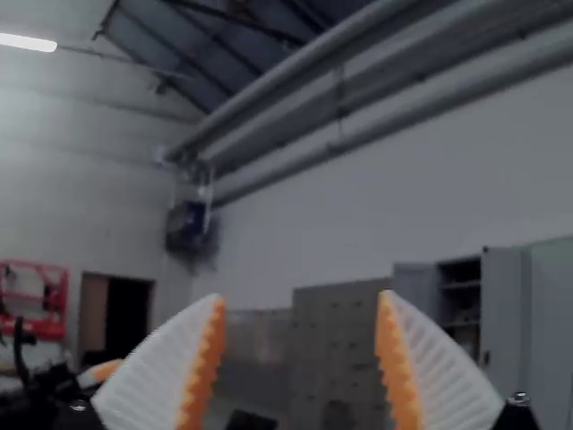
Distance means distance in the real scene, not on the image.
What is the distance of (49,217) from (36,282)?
58.9 centimetres

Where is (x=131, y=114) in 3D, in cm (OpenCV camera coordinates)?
(-158.6, -107.8, 452.3)

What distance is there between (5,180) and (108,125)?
47.54 inches

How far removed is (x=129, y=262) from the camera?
433.0cm

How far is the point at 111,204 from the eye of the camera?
4.29m

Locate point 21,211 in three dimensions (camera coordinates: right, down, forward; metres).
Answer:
(-2.313, -0.106, 3.626)

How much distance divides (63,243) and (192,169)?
1.61 metres

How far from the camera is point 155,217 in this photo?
15.077 feet

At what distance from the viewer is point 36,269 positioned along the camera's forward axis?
11.981ft

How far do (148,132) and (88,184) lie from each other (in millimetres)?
859

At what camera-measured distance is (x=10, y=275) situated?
3.46m

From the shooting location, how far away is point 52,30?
386.0cm

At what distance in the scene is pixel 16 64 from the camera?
3.64 meters

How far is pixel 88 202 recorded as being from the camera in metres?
4.12

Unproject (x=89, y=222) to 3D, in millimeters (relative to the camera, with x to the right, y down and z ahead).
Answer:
(-1828, -15, 4107)

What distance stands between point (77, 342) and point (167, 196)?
1.70m

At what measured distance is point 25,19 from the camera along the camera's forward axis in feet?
11.89

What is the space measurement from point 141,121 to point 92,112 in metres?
0.54
